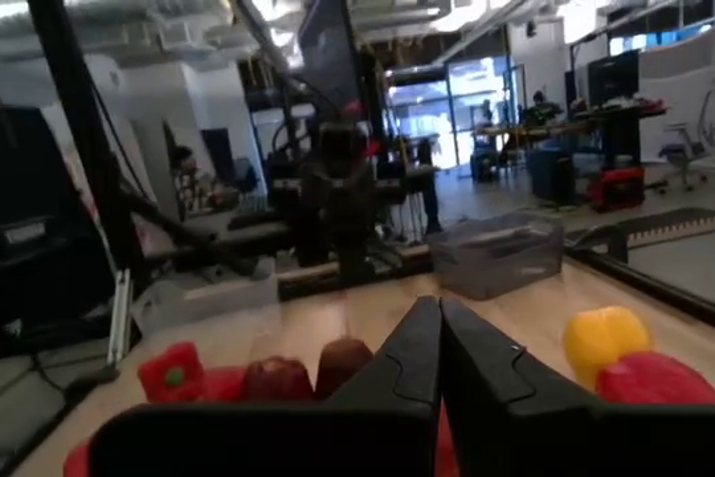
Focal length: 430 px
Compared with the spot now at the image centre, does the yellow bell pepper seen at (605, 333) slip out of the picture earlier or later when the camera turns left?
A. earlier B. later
A
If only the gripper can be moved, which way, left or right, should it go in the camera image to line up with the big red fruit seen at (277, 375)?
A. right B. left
B
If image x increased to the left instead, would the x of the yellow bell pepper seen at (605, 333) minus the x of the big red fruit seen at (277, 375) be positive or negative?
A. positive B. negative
B
